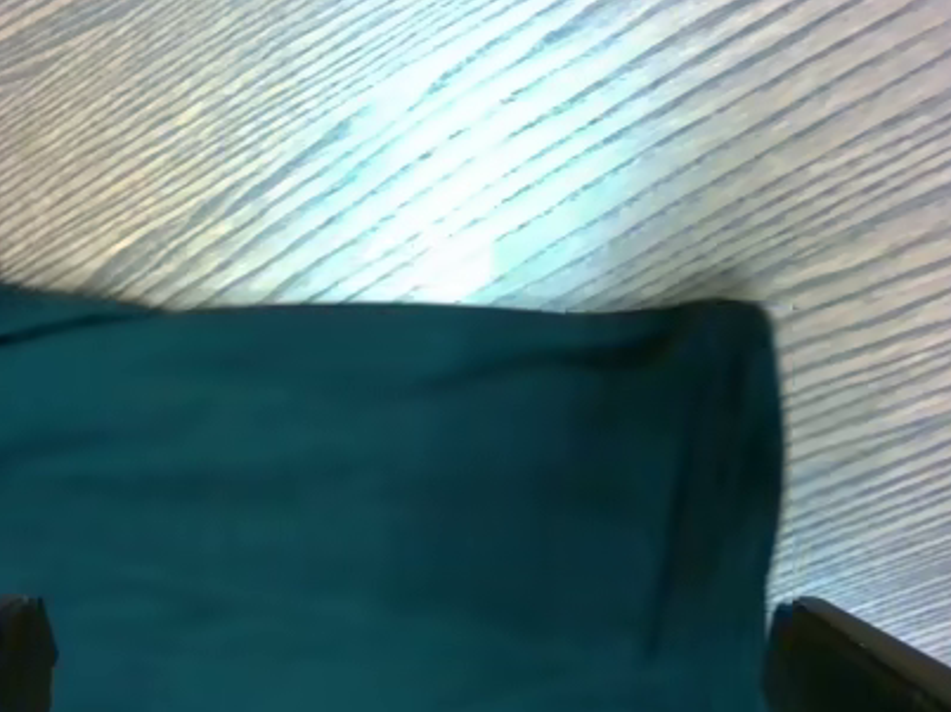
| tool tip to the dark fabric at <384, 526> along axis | 18.0 cm |
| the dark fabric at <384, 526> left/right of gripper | left |
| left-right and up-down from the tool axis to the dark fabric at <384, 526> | left: 1.0 cm / down: 11.9 cm |
